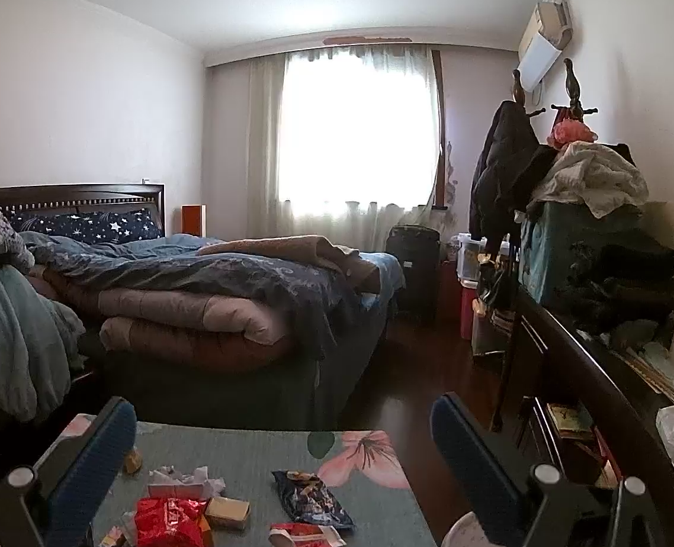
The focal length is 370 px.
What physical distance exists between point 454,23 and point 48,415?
3.69 m

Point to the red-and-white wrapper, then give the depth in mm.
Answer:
[306, 544], 319 mm

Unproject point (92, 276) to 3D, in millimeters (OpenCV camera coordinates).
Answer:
(-731, -1, 920)

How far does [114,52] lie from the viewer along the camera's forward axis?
86.42 inches

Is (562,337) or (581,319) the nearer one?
(581,319)

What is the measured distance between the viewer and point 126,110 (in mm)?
2483

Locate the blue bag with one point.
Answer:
[312,499]

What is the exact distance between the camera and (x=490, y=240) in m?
1.80

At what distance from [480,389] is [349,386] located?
0.92 m

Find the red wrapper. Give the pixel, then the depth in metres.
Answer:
(170,529), 0.282 metres

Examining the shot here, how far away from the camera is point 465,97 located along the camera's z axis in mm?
2951

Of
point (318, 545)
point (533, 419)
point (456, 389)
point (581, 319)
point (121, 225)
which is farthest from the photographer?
point (121, 225)

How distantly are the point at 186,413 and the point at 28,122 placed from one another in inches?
89.93

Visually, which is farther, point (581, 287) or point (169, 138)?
point (169, 138)

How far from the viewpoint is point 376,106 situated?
3.12m

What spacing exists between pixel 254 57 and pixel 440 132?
6.780 ft

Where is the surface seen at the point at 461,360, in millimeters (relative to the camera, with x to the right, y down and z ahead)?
(819, 551, 2231)

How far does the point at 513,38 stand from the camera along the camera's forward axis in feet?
8.38

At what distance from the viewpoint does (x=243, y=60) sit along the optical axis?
3.35 metres

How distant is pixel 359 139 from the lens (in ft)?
10.52
